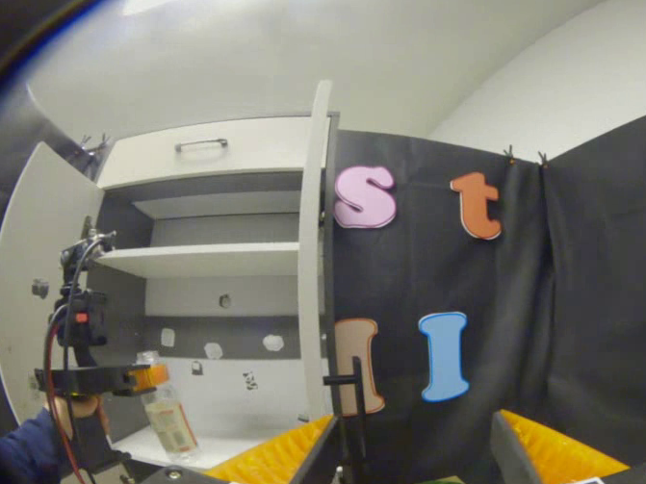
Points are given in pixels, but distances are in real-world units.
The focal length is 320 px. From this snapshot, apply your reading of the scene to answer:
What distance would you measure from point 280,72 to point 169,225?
65.14 inches

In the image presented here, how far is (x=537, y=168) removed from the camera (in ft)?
3.181

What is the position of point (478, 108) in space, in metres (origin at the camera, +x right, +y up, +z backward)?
(0.980, 1.117, -1.796)

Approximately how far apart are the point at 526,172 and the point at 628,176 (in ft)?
1.371

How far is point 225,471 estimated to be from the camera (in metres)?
0.084

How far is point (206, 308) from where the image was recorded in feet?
2.489

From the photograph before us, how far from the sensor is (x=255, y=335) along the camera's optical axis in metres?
0.747

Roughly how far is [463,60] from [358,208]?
1709 mm

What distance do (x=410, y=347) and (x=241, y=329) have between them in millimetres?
468

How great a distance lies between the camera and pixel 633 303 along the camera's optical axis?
1.629 feet

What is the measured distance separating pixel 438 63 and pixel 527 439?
230.3 centimetres

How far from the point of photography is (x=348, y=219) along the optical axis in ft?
2.878

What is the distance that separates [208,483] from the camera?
0.224 ft

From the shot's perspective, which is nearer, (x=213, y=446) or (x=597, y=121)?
(x=213, y=446)

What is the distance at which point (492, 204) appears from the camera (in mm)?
918

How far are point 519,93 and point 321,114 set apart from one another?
1755 millimetres

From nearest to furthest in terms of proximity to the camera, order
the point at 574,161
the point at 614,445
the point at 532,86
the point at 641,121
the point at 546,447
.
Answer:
the point at 546,447
the point at 614,445
the point at 641,121
the point at 574,161
the point at 532,86

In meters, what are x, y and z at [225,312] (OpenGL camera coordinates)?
(-0.259, -0.191, -0.759)

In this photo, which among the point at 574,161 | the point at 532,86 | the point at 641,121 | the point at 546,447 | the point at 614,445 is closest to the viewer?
the point at 546,447

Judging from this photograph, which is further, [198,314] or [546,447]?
[198,314]

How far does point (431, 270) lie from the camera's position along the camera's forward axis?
0.844m

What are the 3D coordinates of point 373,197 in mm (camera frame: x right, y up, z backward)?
(143, 150, -904)
